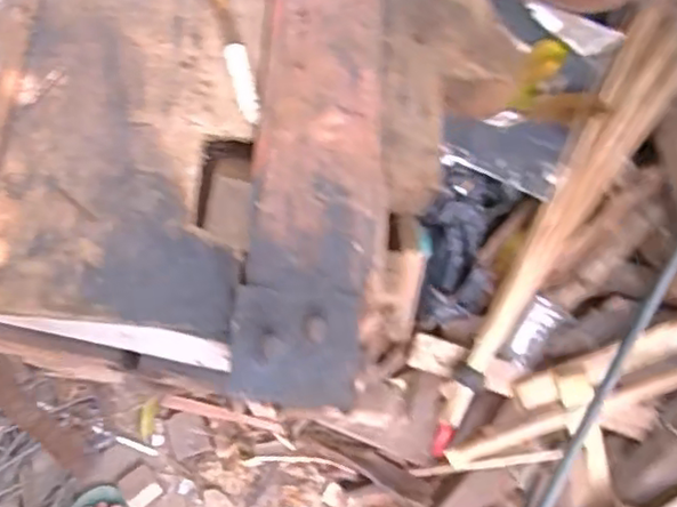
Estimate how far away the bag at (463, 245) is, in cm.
104.8
